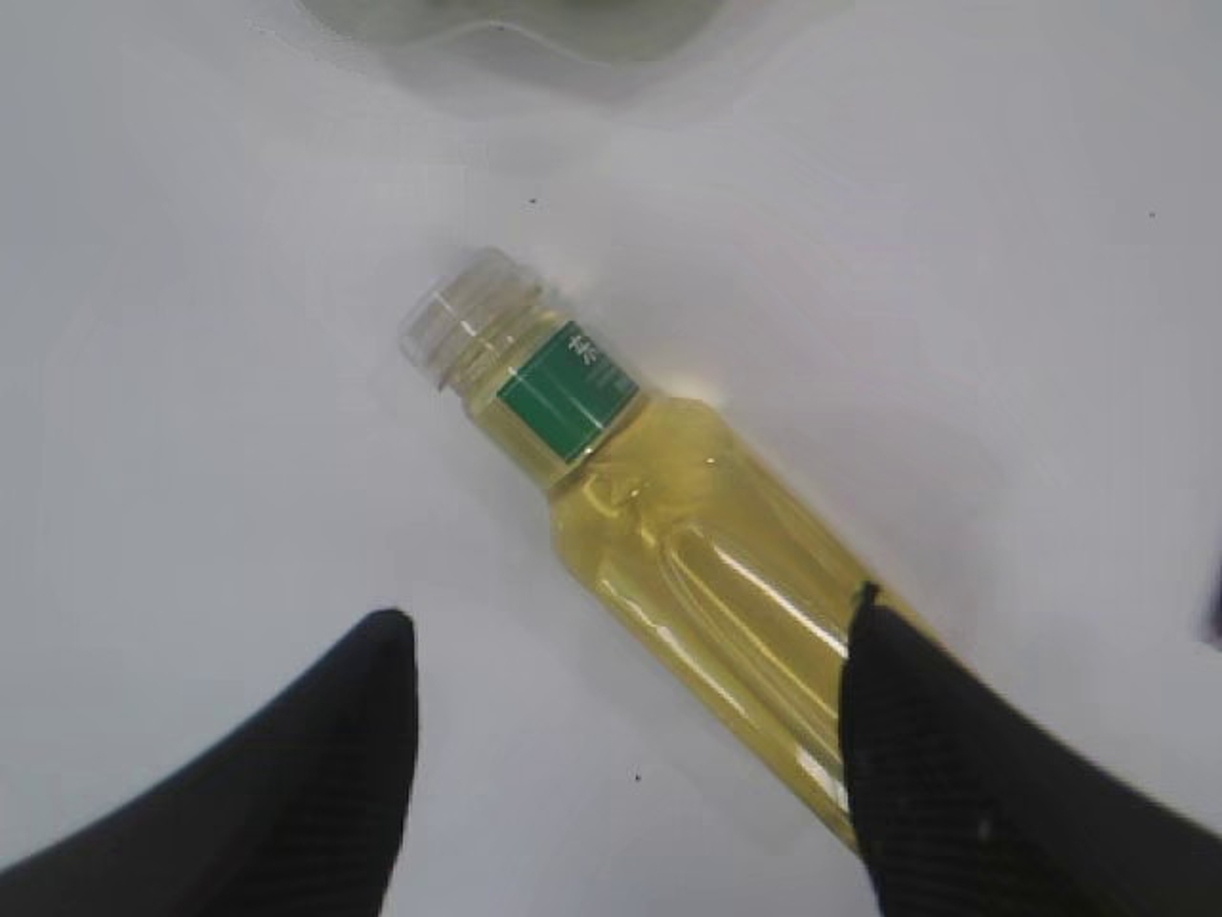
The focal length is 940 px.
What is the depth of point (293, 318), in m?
0.292
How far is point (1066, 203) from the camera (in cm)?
28.7
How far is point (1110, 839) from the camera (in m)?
0.071
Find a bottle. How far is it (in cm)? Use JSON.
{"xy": [676, 526], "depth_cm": 24.7}
